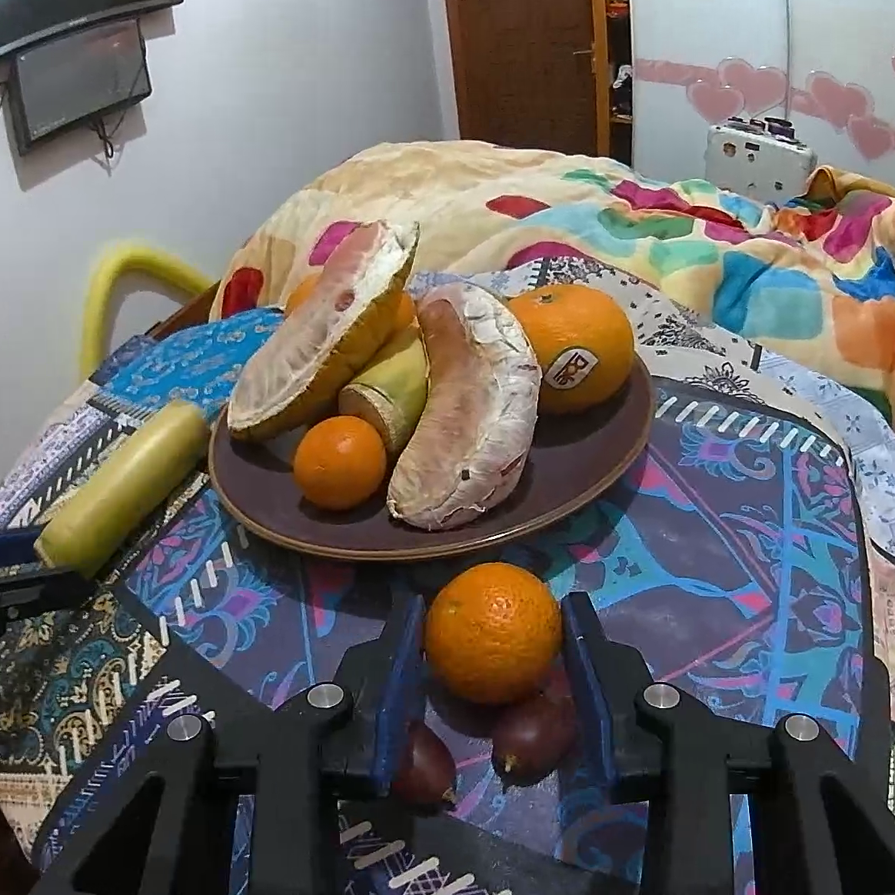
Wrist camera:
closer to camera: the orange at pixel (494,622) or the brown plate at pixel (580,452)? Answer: orange
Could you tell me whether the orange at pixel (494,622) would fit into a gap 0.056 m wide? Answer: Yes.
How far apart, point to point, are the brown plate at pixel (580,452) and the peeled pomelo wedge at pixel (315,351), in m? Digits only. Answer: 0.108
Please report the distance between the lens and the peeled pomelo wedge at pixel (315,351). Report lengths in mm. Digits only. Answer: 169
